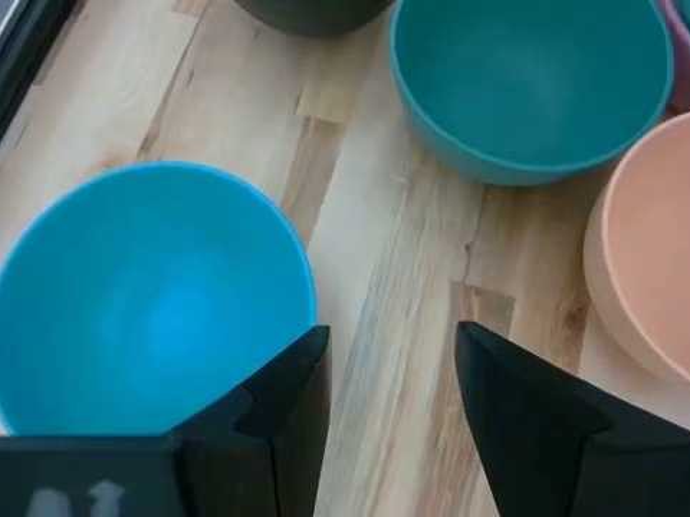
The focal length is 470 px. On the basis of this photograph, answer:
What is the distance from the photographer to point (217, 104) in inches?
12.70

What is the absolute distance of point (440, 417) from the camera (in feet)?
0.867

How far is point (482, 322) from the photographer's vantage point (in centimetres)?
27.8

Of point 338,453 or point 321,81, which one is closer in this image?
point 338,453

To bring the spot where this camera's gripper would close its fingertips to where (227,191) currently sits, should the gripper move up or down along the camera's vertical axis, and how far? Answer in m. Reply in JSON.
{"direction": "up", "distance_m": 0.053}

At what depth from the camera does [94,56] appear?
335 mm

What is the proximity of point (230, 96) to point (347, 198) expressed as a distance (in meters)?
0.112

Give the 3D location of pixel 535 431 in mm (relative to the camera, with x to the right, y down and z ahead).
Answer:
(29, 26, 69)

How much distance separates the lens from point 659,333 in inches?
10.77

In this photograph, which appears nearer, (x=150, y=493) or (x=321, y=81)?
(x=150, y=493)

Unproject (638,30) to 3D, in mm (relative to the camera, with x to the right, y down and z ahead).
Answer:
(168, -130, 263)

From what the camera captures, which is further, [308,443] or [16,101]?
[16,101]

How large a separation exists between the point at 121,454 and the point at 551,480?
0.058 m

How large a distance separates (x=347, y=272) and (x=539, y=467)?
22.3 cm

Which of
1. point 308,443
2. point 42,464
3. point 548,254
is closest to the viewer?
point 42,464

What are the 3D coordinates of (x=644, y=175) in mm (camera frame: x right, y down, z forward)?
(166, -46, 255)

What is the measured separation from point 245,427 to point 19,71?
37.2 centimetres

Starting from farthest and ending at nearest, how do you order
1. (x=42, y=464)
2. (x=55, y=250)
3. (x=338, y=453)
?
(x=338, y=453) → (x=55, y=250) → (x=42, y=464)

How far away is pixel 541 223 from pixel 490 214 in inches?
1.26

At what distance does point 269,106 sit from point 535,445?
0.296 m

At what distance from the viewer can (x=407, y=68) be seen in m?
0.274

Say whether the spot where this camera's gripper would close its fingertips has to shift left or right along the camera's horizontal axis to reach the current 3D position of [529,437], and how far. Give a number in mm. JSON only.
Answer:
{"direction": "right", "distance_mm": 18}

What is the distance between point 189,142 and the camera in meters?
0.315

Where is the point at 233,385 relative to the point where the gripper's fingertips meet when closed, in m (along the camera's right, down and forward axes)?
(-0.073, 0.051, 0.150)

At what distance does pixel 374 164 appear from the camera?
1.010 feet

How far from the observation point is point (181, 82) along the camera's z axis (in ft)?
1.075

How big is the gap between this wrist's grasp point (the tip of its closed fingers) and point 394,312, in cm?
17.3
